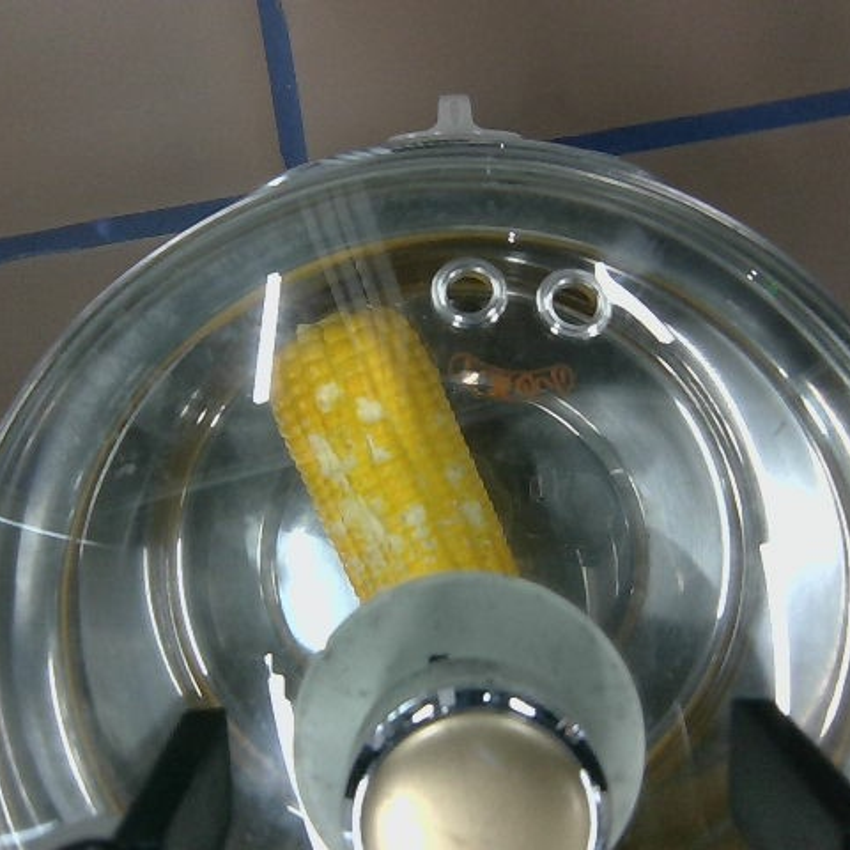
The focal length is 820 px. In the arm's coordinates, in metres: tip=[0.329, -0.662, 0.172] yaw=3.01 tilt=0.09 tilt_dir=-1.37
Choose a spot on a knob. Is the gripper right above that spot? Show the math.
Knob: pixel (463, 710)
Spot straight below the gripper: (473, 721)
Offset right in the picture ≈ -0.002 m
Offset up in the picture ≈ 0.011 m
Picture right, in the arm's axes = (cos(yaw), sin(yaw)) = (cos(3.01), sin(3.01)) = (-0.991, 0.131)
Picture up, in the arm's axes = (-sin(yaw), cos(yaw)) = (-0.131, -0.991)
Move = offset right × picture right + offset up × picture up = -0.002 × (-0.991, 0.131) + 0.011 × (-0.131, -0.991) = (0.001, -0.011) m
Goal = tip + move = (0.329, -0.662) + (0.001, -0.011) = (0.330, -0.673) m
Length of the move = √(0.001² + (-0.011)²) = 0.011 m
Lined up (within 0.02 m)? 0.011 < 0.02, so yes
